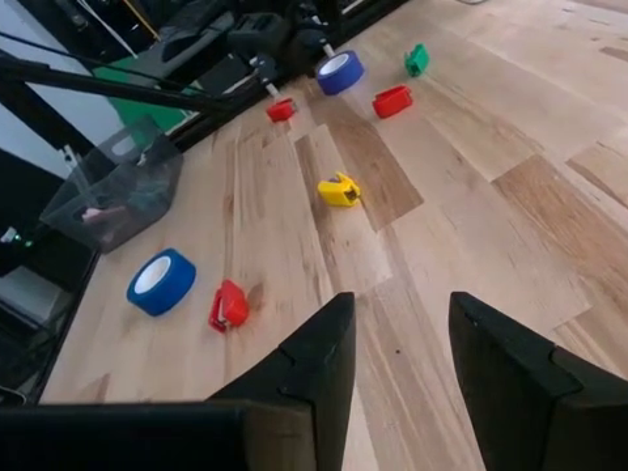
With only rightward moves allowed in the camera's view, which of the blue tape roll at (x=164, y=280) or the yellow stapler should be moved to close the gap between them? the blue tape roll
Suppose a straight sweep across the picture passes the yellow stapler and then the blue tape roll. Does it end on the left or right side? left
Sweeping your gaze up the frame from its lower edge, which would you notice first, the blue tape roll or the yellow stapler? the blue tape roll
Measuring in pixels up from the bottom edge of the photo, is the yellow stapler at a greater height than the blue tape roll? yes
